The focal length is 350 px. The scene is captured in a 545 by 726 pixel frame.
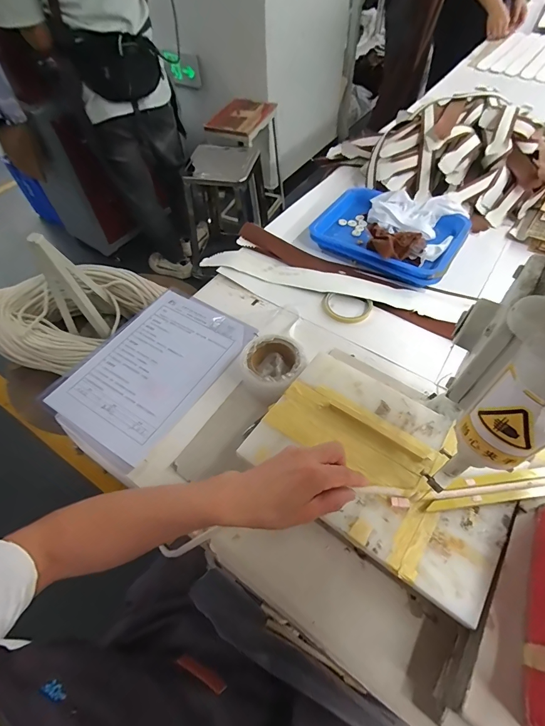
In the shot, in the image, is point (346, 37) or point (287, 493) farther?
point (346, 37)

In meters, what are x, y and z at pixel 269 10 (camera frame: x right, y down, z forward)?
(-0.011, -1.417, 1.403)

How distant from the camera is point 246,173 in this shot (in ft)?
4.183

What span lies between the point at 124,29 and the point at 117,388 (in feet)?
3.624

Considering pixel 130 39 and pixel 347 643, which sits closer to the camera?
pixel 347 643

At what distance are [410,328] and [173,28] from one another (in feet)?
4.277

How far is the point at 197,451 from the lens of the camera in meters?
0.498

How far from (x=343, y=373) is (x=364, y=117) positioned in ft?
7.836

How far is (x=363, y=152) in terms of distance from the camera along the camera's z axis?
90.2 cm

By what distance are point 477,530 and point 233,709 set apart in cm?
35.1

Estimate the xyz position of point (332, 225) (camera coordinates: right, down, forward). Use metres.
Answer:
(0.132, -0.299, 0.759)

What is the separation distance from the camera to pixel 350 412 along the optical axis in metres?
0.461

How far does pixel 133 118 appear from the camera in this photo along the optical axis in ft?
3.680

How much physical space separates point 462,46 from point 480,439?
2.026 meters

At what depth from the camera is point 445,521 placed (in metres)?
0.385

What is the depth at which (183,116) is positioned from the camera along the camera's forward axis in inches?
68.19

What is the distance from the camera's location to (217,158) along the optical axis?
1.421 metres

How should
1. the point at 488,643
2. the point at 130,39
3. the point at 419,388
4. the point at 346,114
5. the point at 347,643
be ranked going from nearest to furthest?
the point at 488,643, the point at 347,643, the point at 419,388, the point at 130,39, the point at 346,114

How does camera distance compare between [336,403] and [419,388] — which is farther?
[419,388]

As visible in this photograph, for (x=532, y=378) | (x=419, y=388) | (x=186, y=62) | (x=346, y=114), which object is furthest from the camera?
(x=346, y=114)

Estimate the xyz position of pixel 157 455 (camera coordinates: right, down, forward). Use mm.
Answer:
(-164, 132, 497)

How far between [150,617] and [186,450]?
0.843 feet

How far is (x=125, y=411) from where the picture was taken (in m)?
0.538
